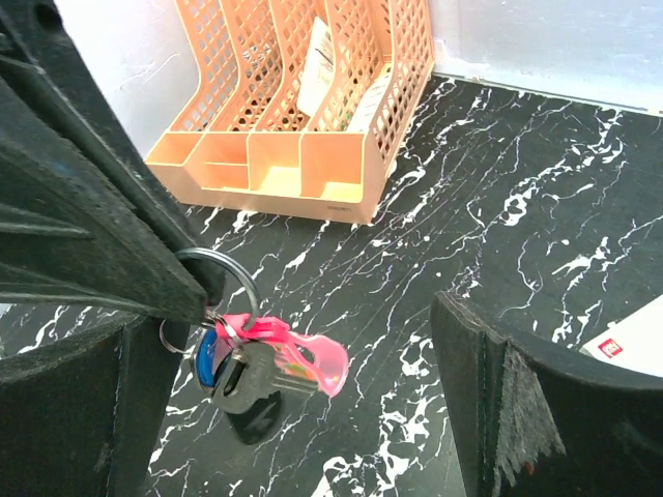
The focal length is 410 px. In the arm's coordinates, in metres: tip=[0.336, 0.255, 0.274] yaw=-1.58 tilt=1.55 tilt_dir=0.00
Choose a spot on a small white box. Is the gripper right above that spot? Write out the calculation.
Small white box: at (632, 346)
Where the gripper would land: (420, 449)
Error right in the image ≈ 0.171 m
Error up in the image ≈ 0.048 m
Image right, in the arm's axes = (cos(yaw), sin(yaw)) = (cos(-1.58), sin(-1.58)) = (-0.009, -1.000)
Image up, in the arm's axes = (-sin(yaw), cos(yaw)) = (1.000, -0.009)
Move = error right × image right + error up × image up = 0.171 × (-0.009, -1.000) + 0.048 × (1.000, -0.009) = (0.046, -0.171) m
Target = tip + move = (0.336, 0.255) + (0.046, -0.171) = (0.382, 0.084) m
Distance to move = √(0.046² + (-0.171)²) = 0.177 m
Lined up (within 0.02 m)? 0.177 ≥ 0.02, so no
